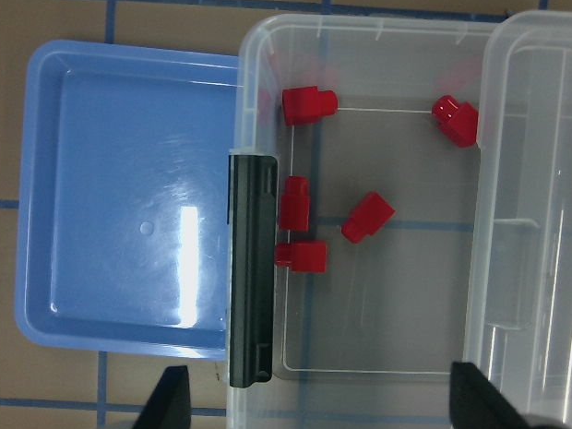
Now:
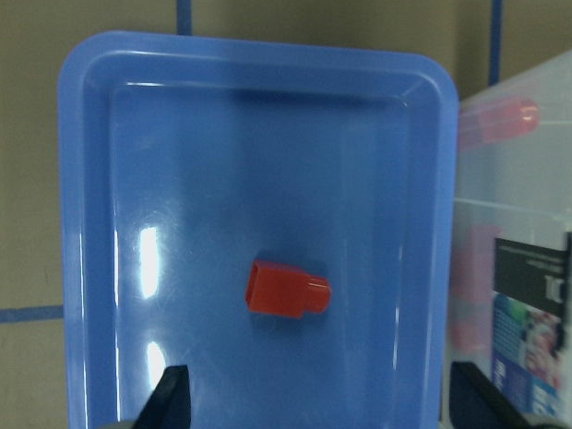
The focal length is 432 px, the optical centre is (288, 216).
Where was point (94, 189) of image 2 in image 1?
[45, 134]
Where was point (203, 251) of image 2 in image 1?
[114, 182]
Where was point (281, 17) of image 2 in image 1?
[174, 31]
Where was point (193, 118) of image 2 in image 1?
[112, 95]
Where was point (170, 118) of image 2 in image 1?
[98, 94]
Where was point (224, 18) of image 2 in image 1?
[136, 32]
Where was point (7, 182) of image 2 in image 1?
[1, 128]
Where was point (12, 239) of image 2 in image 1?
[2, 163]
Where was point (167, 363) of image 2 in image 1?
[87, 255]
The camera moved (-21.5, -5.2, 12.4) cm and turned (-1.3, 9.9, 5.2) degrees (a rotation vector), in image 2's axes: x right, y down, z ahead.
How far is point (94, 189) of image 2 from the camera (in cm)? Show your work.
In image 1: (45, 134)
Lens distortion: small
With the camera's turn undone = (45, 134) rotated by (1.3, -9.9, -5.2) degrees = (-75, 142)
Disparity in x = -75 - 94 = -169 px
Pixels from centre = -75 - 288 = -363 px
Depth = (focal length * move right - pixels from centre * move ahead) / disparity = (432 * (-21.5) - (-363) * 12.4) / (-169) = (-9288 - (-4501.2)) / (-169) = -4786.8 / (-169) = 28.3 cm
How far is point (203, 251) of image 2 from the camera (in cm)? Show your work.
In image 1: (114, 182)
Lens distortion: small
With the camera's turn undone = (114, 182) rotated by (1.3, -9.9, -5.2) degrees = (16, 190)
Disparity in x = 16 - 203 = -187 px
Pixels from centre = 16 - 288 = -272 px
Depth = (focal length * move right - pixels from centre * move ahead) / disparity = (432 * (-21.5) - (-272) * 12.4) / (-187) = (-9288 - (-3372.8)) / (-187) = -5915.2 / (-187) = 31.6 cm
